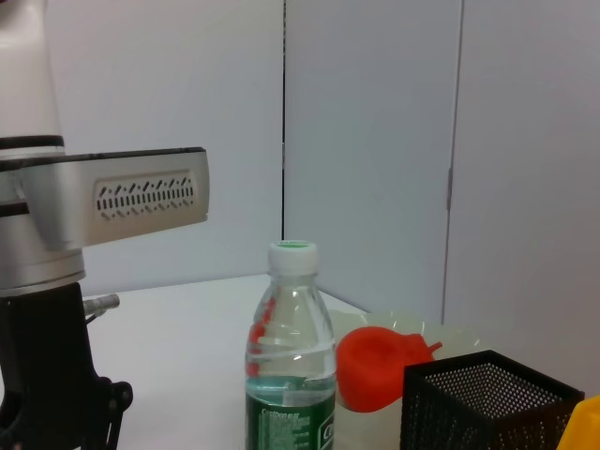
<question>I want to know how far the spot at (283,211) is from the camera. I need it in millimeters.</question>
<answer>That's 995 mm.</answer>
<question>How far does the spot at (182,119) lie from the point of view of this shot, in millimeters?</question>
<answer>883 mm, roughly.</answer>
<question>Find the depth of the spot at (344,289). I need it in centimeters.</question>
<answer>It's 84.8 cm away.</answer>
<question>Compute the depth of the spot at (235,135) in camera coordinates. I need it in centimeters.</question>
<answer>Depth: 92.8 cm.</answer>
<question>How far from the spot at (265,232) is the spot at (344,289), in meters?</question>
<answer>It's about 0.207 m.</answer>
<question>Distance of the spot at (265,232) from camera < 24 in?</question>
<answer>nope</answer>
